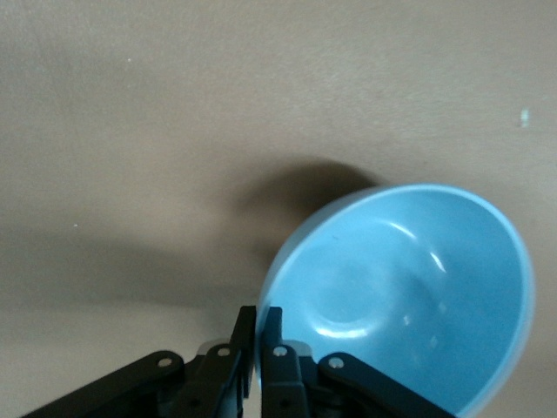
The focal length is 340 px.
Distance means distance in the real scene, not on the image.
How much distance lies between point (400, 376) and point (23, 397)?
0.661 ft

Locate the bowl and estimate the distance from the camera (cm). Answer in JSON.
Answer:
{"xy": [409, 288], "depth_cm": 18.8}

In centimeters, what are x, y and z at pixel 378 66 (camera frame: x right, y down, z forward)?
(4.7, -7.1, 16.3)

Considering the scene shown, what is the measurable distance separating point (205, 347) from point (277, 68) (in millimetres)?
124

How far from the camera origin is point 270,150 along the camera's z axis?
16.5 centimetres

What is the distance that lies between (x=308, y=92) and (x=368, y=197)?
0.190 feet

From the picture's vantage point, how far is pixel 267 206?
174 mm

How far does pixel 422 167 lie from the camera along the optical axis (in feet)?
0.607

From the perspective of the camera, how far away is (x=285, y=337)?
6.98 inches

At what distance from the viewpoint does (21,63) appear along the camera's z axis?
0.430 ft

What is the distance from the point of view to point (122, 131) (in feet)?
0.482

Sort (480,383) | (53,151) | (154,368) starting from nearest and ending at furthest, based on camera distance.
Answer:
(154,368)
(53,151)
(480,383)

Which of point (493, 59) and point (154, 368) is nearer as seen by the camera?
point (154, 368)

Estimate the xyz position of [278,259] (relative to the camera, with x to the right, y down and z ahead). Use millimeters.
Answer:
(-1, 22, 159)

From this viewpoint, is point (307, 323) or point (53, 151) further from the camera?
point (307, 323)

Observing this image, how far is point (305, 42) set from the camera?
152 millimetres

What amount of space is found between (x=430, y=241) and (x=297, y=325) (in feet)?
0.275

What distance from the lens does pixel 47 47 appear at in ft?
0.430
